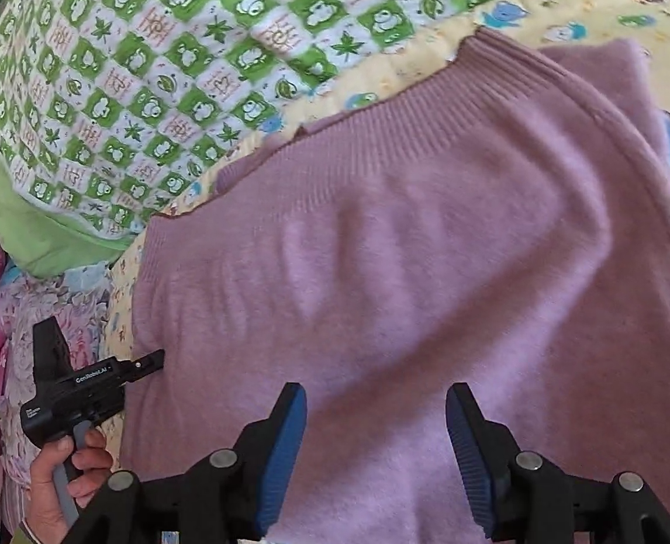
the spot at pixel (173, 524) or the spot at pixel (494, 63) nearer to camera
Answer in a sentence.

Comparing the spot at pixel (173, 524) and the spot at pixel (494, 63), the smaller distance from the camera belongs to the spot at pixel (173, 524).

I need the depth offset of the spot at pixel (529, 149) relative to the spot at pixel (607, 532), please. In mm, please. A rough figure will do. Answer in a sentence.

With the spot at pixel (607, 532) set to zero depth, the spot at pixel (529, 149) sits at 101mm.

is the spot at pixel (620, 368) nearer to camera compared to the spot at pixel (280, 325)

Yes.

